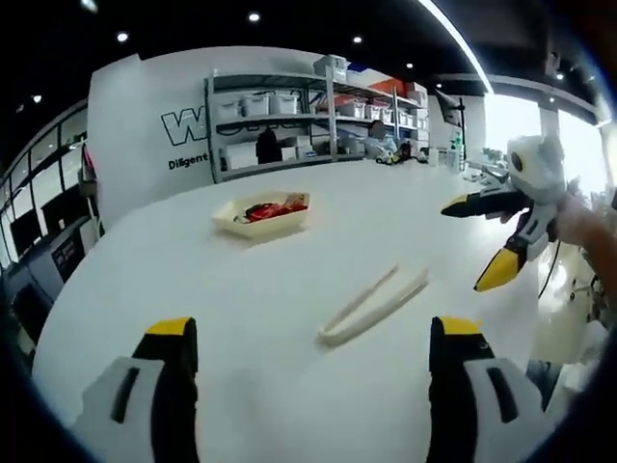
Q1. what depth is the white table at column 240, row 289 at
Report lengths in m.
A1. Somewhere near 0.222 m.

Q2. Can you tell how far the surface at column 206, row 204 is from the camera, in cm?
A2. 60.8 cm.

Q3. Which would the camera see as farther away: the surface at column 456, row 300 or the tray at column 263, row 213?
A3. That would be the tray at column 263, row 213.

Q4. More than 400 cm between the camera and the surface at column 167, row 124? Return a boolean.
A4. False

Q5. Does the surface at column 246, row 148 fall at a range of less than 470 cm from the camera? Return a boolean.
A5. True

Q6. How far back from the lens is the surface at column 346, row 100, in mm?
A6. It's 2737 mm away.

